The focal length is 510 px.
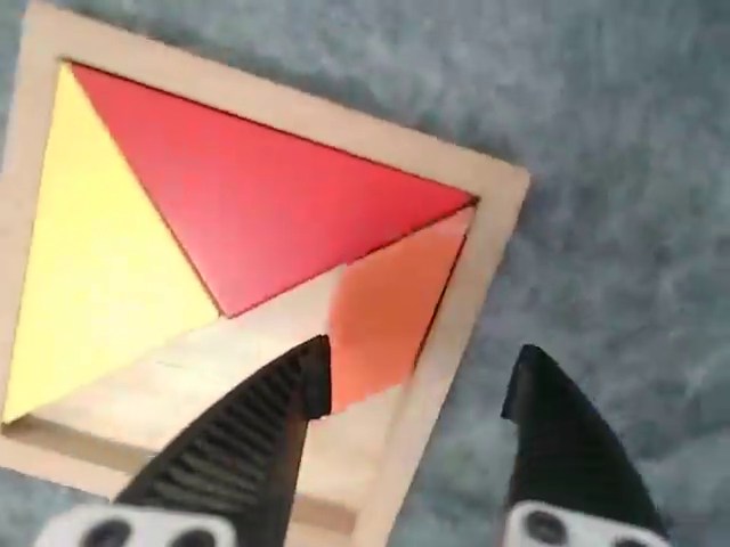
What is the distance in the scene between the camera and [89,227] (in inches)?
4.97

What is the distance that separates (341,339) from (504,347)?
47 mm

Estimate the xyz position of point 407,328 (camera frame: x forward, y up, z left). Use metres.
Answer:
(0.131, -0.014, -0.008)

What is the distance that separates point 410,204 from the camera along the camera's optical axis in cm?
12.4

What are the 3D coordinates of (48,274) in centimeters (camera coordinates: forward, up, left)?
(13.0, 0.0, 8.2)

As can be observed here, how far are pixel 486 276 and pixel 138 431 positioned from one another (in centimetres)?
10.7

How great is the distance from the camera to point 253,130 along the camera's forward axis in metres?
0.120

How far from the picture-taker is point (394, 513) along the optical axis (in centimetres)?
14.5

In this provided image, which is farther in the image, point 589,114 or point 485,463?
point 485,463

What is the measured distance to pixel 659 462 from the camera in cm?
15.3

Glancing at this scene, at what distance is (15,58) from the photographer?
0.412ft

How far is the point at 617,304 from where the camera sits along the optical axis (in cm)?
14.2

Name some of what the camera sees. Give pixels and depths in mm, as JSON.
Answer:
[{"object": "square wooden tray", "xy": [478, 296], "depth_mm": 131}, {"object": "yellow triangle", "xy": [91, 284], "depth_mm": 130}, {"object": "red triangle", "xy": [251, 204], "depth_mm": 124}]

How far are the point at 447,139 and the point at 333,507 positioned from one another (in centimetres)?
10.9

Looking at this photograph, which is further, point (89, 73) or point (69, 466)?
point (69, 466)

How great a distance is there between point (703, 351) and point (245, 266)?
0.127m

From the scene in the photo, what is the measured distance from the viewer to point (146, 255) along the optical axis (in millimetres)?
128
